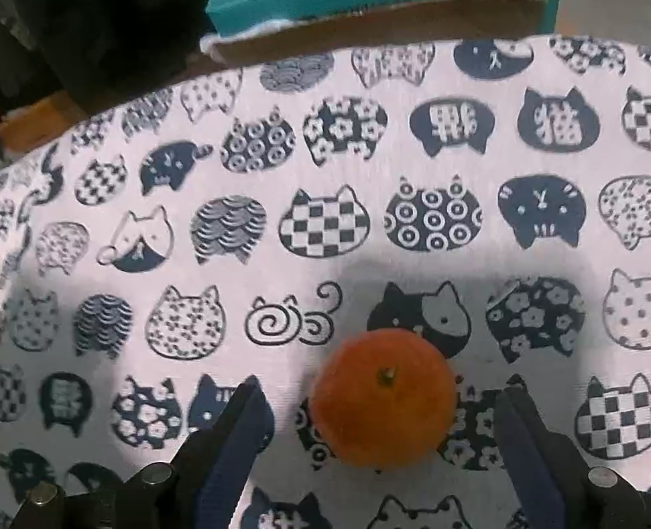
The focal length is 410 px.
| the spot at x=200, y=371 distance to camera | 17.3 cm. |
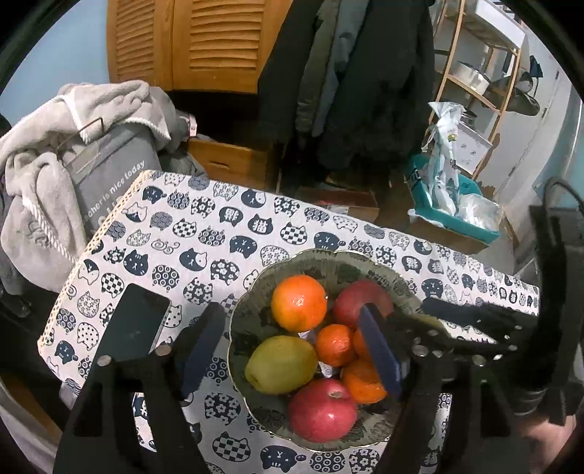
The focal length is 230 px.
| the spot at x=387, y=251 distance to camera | 34.1 cm. |
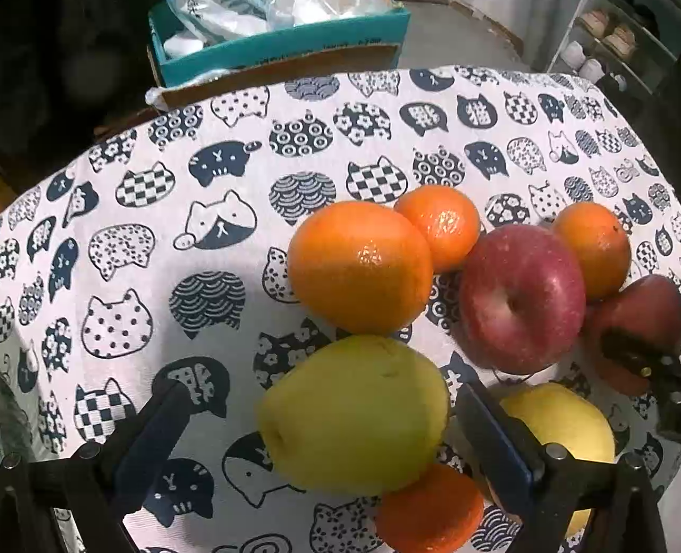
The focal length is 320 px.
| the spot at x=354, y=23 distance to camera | 32.4 cm. |
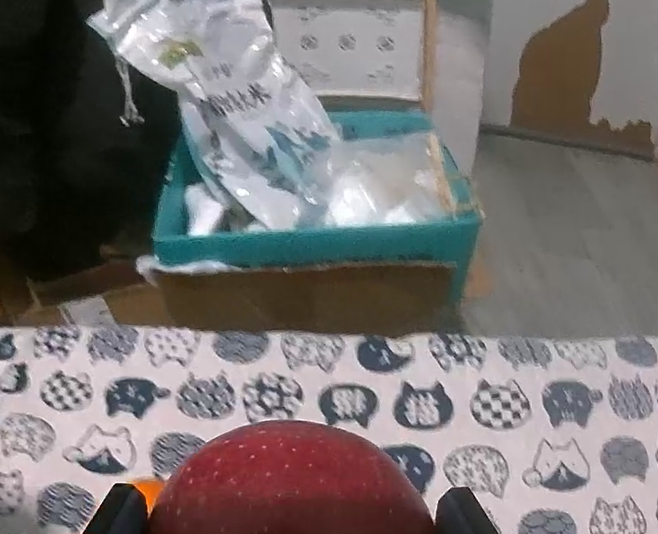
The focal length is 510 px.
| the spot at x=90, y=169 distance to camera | 64.4 cm. |
